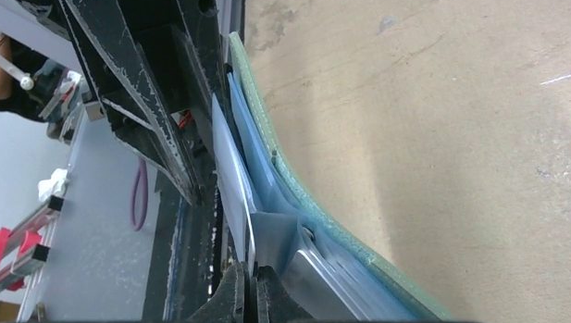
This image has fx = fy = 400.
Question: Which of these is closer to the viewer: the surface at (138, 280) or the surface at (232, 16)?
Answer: The surface at (138, 280)

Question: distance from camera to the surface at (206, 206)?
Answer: 424 mm

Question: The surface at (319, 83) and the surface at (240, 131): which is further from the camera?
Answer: The surface at (319, 83)

